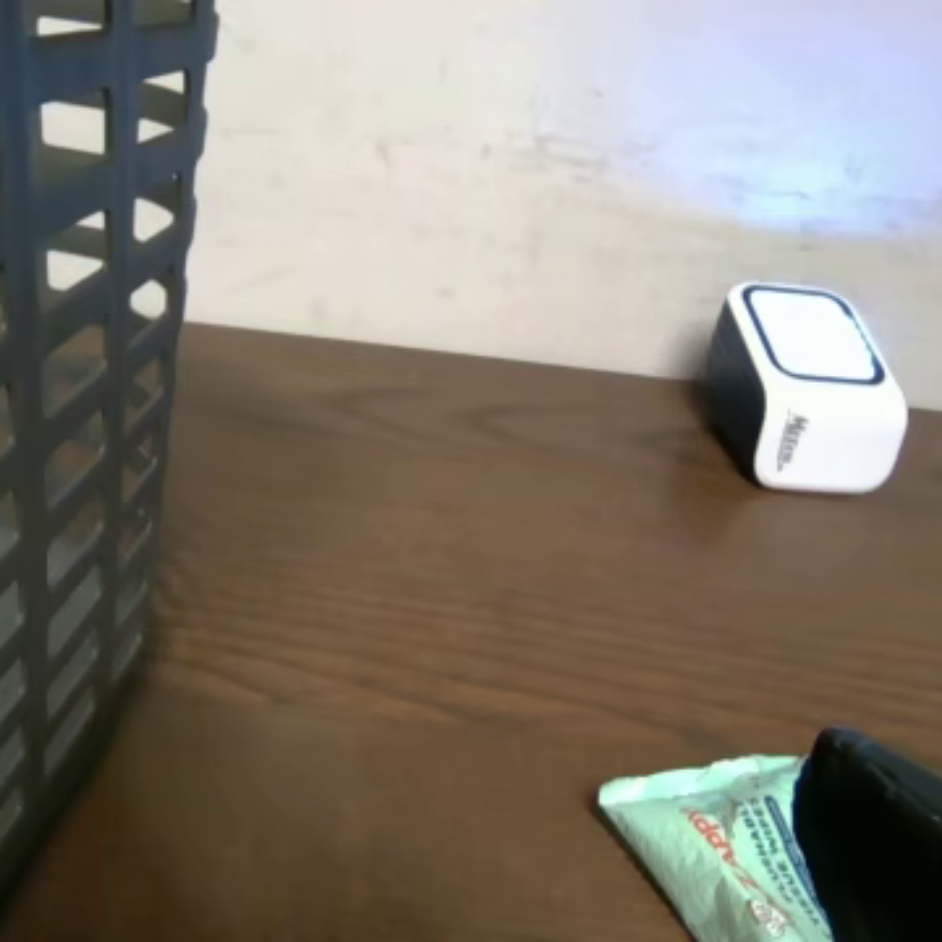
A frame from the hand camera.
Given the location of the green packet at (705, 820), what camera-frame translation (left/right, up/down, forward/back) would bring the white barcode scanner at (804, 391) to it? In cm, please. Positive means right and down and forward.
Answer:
[-13.0, +15.6, -19.8]
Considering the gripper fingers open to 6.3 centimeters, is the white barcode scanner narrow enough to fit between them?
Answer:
No
